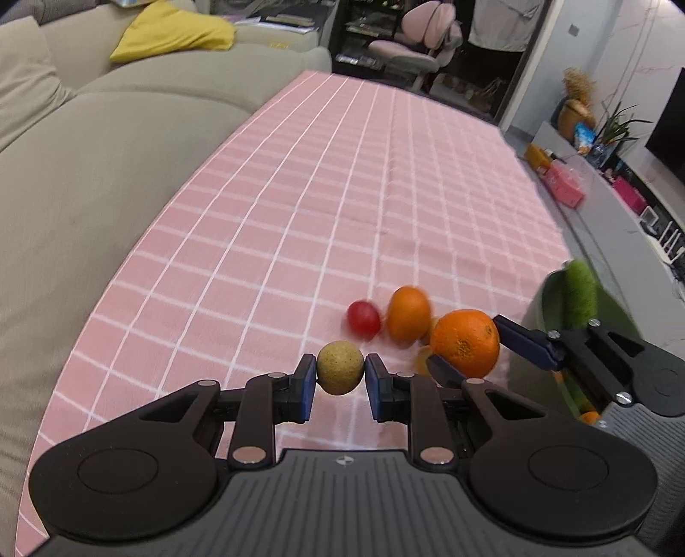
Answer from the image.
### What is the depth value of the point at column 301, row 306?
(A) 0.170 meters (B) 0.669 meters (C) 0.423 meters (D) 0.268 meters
D

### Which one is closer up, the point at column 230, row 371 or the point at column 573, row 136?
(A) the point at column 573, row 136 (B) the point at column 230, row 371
B

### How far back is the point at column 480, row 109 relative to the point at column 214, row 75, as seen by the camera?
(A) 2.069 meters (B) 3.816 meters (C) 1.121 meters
A

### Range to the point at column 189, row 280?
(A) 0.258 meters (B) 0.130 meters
A

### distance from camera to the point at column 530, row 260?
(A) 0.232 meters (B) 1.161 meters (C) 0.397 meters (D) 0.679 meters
C

